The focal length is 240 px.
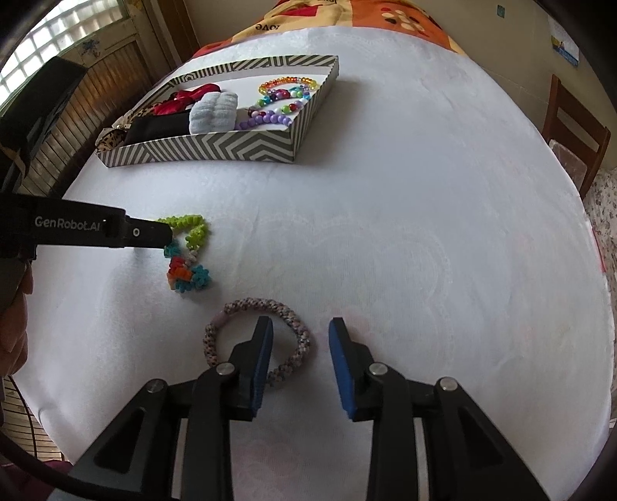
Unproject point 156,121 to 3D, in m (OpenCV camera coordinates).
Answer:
(-0.179, -0.180, 0.220)

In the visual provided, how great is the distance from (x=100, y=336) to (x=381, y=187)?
0.268 m

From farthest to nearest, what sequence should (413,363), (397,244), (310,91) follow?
(310,91)
(397,244)
(413,363)

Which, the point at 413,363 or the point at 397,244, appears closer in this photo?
the point at 413,363

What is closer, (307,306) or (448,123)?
(307,306)

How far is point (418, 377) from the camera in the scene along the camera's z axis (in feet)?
0.363

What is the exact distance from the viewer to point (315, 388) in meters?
0.117

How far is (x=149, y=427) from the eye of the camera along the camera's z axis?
0.045m

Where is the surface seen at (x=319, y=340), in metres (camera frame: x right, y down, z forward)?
(0.012, 0.044, 0.128)

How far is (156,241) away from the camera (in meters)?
0.145

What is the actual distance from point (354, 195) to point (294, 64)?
0.279 m

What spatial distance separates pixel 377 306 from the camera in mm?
132

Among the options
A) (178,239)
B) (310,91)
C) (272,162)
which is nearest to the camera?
(178,239)

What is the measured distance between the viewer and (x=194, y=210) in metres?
0.184

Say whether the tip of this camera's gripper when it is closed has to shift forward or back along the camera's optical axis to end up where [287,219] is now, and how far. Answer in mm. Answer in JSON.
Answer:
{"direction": "forward", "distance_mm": 38}

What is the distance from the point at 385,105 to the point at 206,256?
0.882 feet

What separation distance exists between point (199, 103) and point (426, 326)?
27.9 centimetres

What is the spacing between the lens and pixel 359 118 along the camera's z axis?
218 mm

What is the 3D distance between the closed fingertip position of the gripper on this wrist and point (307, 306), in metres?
0.015

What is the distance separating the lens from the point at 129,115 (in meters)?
0.257

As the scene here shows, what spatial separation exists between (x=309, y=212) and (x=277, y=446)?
0.155 m

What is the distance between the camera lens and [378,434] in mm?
49

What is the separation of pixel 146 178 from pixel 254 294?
20.6 cm

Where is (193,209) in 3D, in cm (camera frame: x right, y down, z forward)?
(-8.9, -4.6, 18.5)

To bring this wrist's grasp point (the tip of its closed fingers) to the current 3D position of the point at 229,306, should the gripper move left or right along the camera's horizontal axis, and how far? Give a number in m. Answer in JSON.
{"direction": "left", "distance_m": 0.043}

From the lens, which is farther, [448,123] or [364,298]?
[448,123]

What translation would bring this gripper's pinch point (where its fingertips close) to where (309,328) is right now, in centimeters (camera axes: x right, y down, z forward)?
(0.5, 0.1, 0.3)
